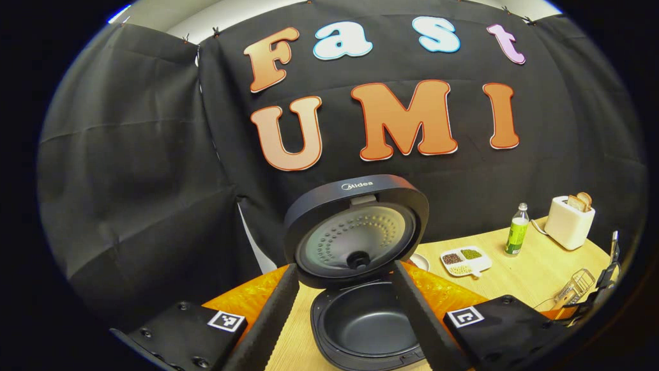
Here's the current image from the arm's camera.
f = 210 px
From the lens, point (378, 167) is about 72.3 cm away.
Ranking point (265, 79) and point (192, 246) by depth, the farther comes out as point (265, 79).
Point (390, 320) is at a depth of 33.1 cm.
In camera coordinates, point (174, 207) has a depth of 58.4 cm.
